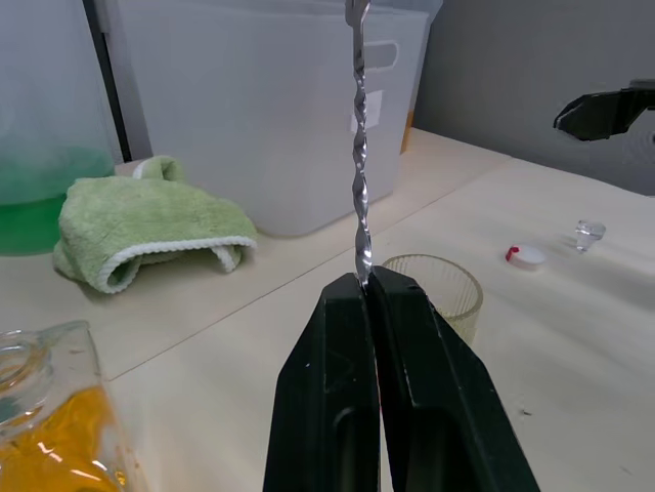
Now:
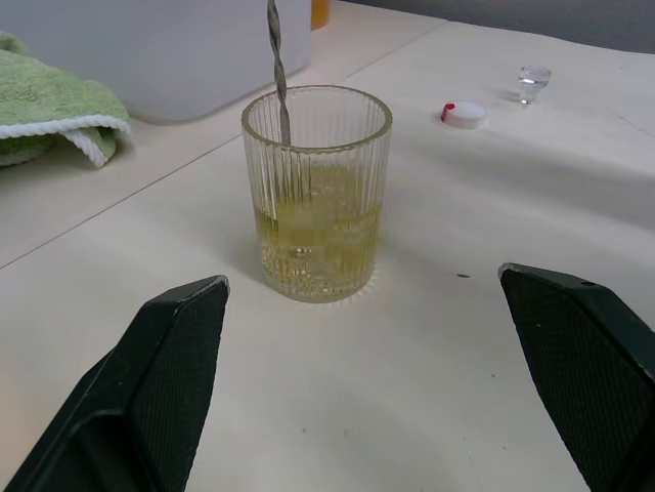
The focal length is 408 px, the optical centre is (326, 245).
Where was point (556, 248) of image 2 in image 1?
[606, 399]
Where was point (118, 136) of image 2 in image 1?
[246, 250]
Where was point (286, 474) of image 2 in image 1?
out of view
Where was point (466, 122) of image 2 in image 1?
[528, 265]
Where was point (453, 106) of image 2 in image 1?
[518, 249]
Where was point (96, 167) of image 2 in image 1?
[226, 272]
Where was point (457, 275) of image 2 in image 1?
[524, 412]
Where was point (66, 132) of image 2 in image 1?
[213, 247]
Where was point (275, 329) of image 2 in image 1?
hidden
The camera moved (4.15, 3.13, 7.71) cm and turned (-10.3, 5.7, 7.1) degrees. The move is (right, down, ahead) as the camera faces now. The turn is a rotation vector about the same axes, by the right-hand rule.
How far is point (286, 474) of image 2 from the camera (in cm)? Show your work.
Same point in image 1: out of view, so can't triangulate
Depth by eye ≈ 15.5 cm
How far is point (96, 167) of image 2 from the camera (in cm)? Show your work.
Same point in image 1: (226, 272)
Lens distortion: small
Corrected for the turn = (226, 272) rotated by (10.3, -5.7, -7.1) degrees = (181, 213)
Shift in x = 181 − 96 = 85 px
Pixels from centre = 181 − 326 = -145 px
Depth = (focal length × move right − pixels from centre × move ahead) ÷ shift = (408 × 4.15 − (-145) × 7.71) ÷ 85 = (1693.2 − (-1117.95)) ÷ 85 = 2811.15 ÷ 85 = 33.1 cm
